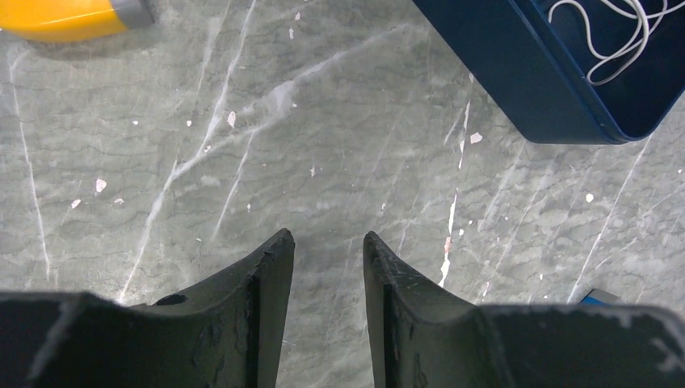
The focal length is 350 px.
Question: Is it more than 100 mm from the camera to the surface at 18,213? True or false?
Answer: True.

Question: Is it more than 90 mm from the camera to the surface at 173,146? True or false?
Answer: True.

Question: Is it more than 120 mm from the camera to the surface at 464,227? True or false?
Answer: True.

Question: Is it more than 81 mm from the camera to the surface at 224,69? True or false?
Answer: True.

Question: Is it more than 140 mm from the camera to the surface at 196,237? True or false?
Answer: True.

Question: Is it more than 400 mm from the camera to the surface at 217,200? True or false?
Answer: False.

